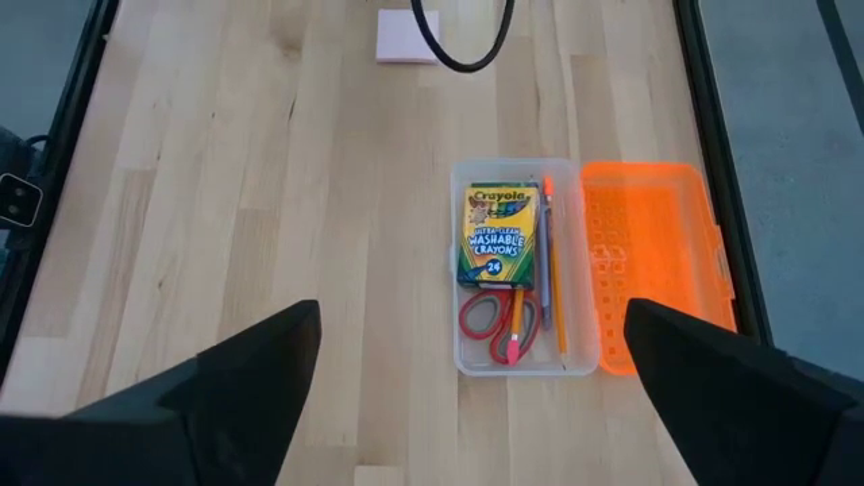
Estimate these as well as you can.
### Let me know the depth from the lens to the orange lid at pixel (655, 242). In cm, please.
47.1 centimetres

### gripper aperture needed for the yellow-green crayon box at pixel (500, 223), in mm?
67 millimetres

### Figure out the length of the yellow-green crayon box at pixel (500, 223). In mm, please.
106 millimetres

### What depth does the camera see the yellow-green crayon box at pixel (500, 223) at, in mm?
426 millimetres

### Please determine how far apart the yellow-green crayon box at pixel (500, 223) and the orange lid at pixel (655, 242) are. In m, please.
0.182 metres

